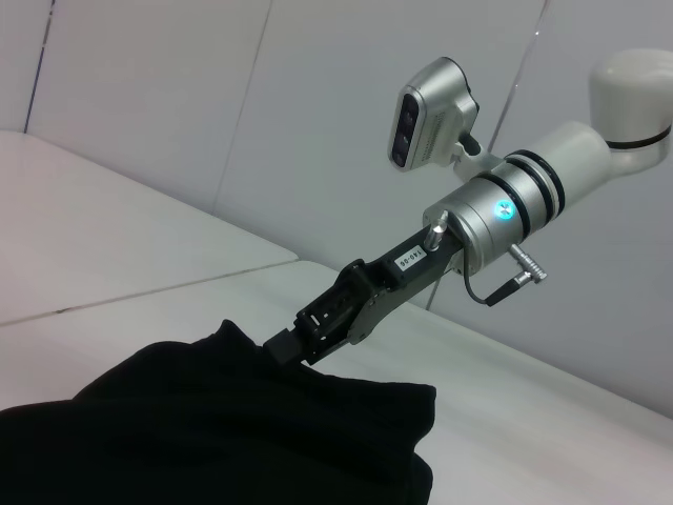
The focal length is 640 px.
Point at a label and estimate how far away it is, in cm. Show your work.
Position in the image: (412, 257)
Edges: (398, 266), (423, 249)
Apparent size = √((423 − 398)² + (266 − 249)²) = 30 px
True size ≈ 2.1 cm
Depth = focal length × true size / apparent size = 640 × 2.1 / 30 = 44.8 cm
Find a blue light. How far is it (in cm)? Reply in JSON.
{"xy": [506, 209], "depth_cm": 44.3}
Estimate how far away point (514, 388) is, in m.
0.684
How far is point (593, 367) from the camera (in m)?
0.792
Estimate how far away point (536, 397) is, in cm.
68.0
